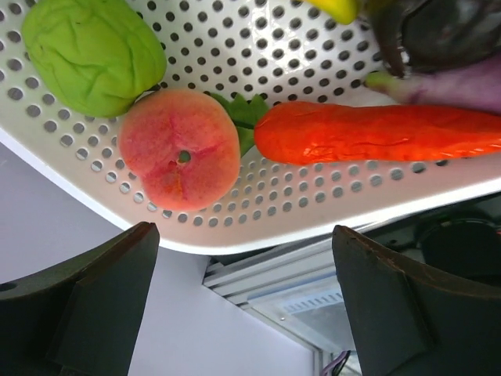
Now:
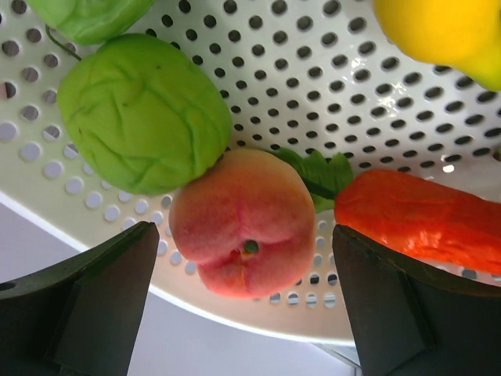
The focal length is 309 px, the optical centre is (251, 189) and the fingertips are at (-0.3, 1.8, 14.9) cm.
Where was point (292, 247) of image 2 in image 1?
[217, 154]
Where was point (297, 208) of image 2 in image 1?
[219, 121]
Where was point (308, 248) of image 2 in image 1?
[231, 157]
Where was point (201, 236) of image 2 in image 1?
[142, 142]
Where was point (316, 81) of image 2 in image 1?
[230, 29]
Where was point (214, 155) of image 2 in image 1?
[150, 78]
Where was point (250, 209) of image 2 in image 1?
[180, 118]
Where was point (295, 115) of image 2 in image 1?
[218, 62]
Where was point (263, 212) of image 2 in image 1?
[191, 120]
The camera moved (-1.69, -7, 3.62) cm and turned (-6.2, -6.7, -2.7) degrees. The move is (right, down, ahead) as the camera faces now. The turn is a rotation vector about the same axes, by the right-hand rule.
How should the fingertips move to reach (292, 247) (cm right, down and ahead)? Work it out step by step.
Match in image 1: (217, 154)
Lens distortion: small
Corrected for the turn = (217, 154) rotated by (6.2, 6.7, 2.7) degrees = (256, 119)
Disparity in y = 119 - 247 = -128 px
Pixels from centre = 119 - 189 = -70 px
Depth = (focal length * move down - pixels from centre * move ahead) / disparity = (309 * (-7) - (-70) * 3.62) / (-128) = (-2163 - (-253.4)) / (-128) = -1909.6 / (-128) = 14.9 cm
Right of the camera = (x - centre x) * depth / focal length = (292 - 251) * 14.9 / 309 = 2.0 cm
Down from the camera = (y - centre y) * depth / focal length = (247 - 189) * 14.9 / 309 = 2.8 cm
From the fingertips = (right, down, depth) - fingertips = (2.0, 2.8, 14.9) - (-0.3, 1.8, 14.9) = (2.3, 1.0, 0.0) cm
Between the fingers? maybe
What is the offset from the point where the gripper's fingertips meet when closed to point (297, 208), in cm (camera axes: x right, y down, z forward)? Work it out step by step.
Match in image 1: (219, 121)
Lens distortion: small
Corrected for the turn = (219, 121) rotated by (6.2, 6.7, 2.7) degrees = (259, 85)
Disparity in y = 85 - 208 = -123 px
Pixels from centre = 85 - 189 = -104 px
Depth = (focal length * move down - pixels from centre * move ahead) / disparity = (309 * (-7) - (-104) * 3.62) / (-123) = (-2163 - (-376.48)) / (-123) = -1786.52 / (-123) = 14.5 cm
Right of the camera = (x - centre x) * depth / focal length = (297 - 251) * 14.5 / 309 = 2.2 cm
Down from the camera = (y - centre y) * depth / focal length = (208 - 189) * 14.5 / 309 = 0.9 cm
From the fingertips = (right, down, depth) - fingertips = (2.2, 0.9, 14.5) - (-0.3, 1.8, 14.9) = (2.5, -0.9, -0.4) cm
Between the fingers? maybe
